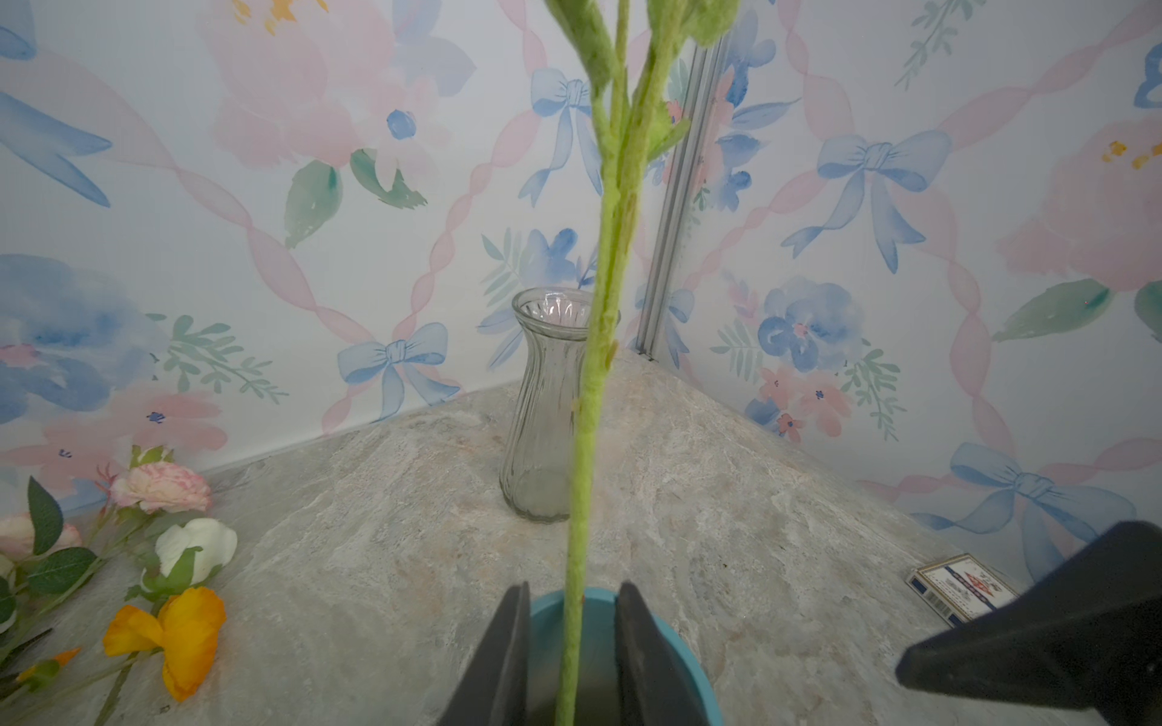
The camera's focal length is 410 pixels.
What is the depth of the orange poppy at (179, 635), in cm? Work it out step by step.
Physical size ≈ 6.2 cm
Opposite edges: (134, 606), (213, 657)
Apparent size = √((213 - 134)² + (657 - 606)²) = 94 px
Distance from the camera = focal length × physical size / apparent size = 410 × 6.2 / 94 = 27.0 cm
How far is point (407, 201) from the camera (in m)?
0.482
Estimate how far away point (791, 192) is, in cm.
61.0
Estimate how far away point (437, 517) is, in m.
0.423
